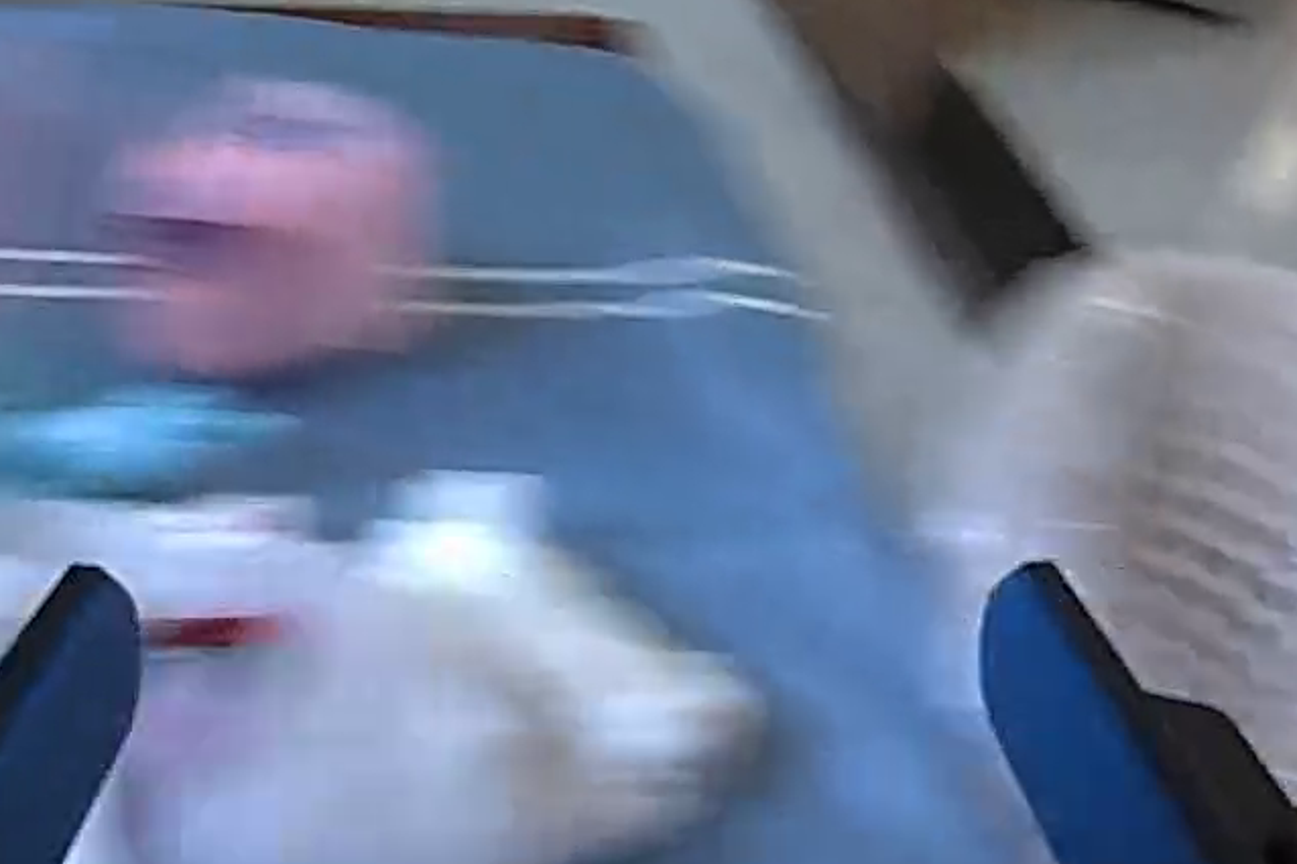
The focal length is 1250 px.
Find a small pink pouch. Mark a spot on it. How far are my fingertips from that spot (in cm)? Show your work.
Where the fingertips would meet: at (549, 577), depth ≈ 13.1 cm
Small pink pouch: at (281, 222), depth ≈ 27.0 cm
Ahead = object depth − fingertip depth = 27.0 − 13.1 = 13.9 cm
Right of the fingertips ≈ -5.9 cm
Down from the fingertips ≈ -4.1 cm
Straight-line distance = √(ahead² + right² + down²) = √(13.9² + (-5.9)² + (-4.1)²) = 15.6 cm
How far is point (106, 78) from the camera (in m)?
0.38
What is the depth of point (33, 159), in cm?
34.7
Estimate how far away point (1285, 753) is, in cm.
39.8
